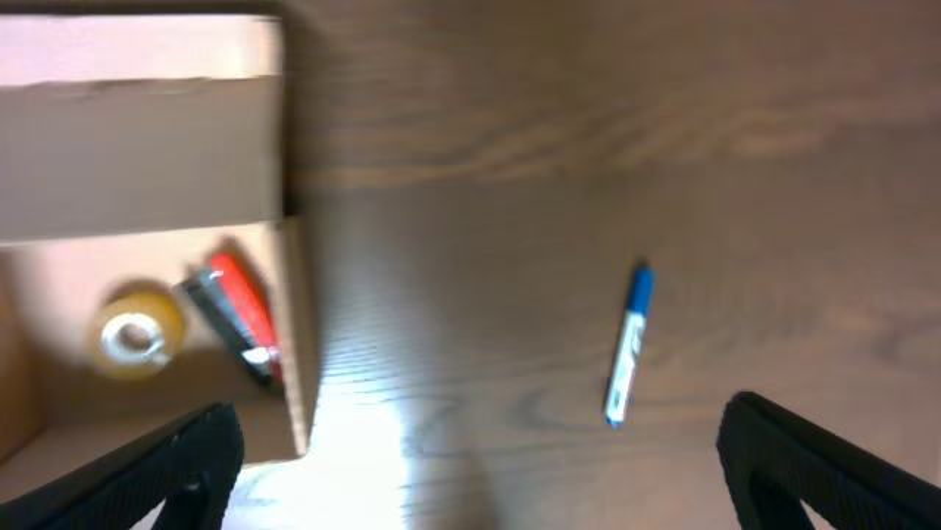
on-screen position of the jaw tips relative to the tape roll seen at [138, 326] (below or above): below
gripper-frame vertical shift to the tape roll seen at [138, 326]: down by 0.107 m
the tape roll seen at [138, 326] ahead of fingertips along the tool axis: 0.210 m
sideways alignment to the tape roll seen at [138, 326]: left by 0.231 m
